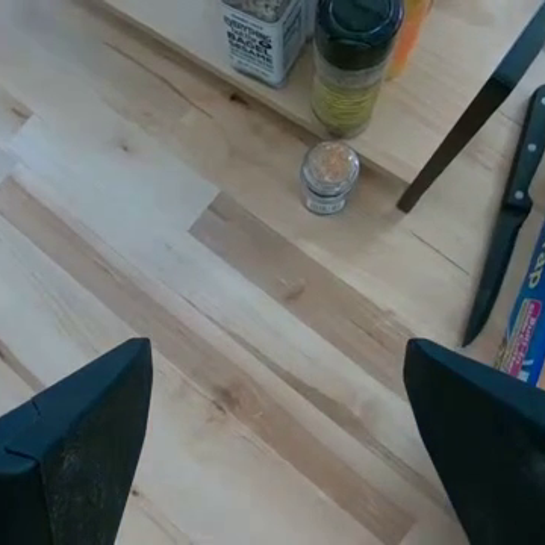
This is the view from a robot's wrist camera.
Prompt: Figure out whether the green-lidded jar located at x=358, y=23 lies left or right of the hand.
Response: Right, as far as I can tell.

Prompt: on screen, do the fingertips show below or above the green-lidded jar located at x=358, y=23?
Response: In the photo, the fingertips are below the green-lidded jar located at x=358, y=23.

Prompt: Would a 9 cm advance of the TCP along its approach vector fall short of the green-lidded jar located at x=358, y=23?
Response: yes

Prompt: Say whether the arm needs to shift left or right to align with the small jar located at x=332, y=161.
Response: Right, no doubt.

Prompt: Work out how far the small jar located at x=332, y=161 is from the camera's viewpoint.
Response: I'd estimate 33.2 cm.

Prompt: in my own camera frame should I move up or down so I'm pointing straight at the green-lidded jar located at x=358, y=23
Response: The answer is up.

